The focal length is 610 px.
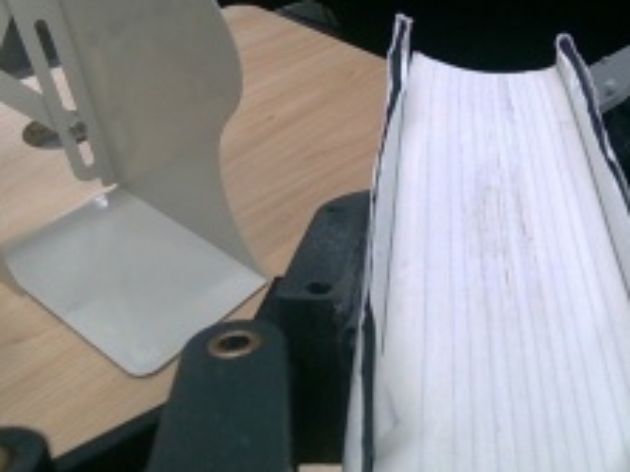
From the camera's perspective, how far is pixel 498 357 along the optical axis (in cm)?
8.0

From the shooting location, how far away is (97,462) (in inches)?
2.75

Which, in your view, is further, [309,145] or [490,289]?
[309,145]

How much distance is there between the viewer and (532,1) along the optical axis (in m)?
1.047

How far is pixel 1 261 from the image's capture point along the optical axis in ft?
1.034

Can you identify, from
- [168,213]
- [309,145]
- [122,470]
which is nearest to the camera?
[122,470]

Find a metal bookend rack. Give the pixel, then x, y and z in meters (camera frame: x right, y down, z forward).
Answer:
(97,134), at (-0.129, -0.062, 0.397)

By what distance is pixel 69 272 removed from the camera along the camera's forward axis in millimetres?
368

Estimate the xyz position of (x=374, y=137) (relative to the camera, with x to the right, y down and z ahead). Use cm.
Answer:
(4.7, -7.7, 47.1)

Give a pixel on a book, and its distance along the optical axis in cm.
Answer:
(518, 292), 8.7 cm

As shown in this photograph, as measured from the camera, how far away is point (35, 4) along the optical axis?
0.335 meters

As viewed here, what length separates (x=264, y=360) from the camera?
0.227ft

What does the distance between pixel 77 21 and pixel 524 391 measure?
1.090ft

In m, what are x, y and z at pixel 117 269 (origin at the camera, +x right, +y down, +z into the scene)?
(-0.108, 0.018, 0.368)

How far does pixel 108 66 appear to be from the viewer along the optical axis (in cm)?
34.6

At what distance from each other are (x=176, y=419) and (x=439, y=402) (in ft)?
0.105

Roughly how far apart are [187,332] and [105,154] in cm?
13.9

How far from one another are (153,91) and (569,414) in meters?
0.298

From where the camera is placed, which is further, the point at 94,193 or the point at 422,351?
the point at 94,193
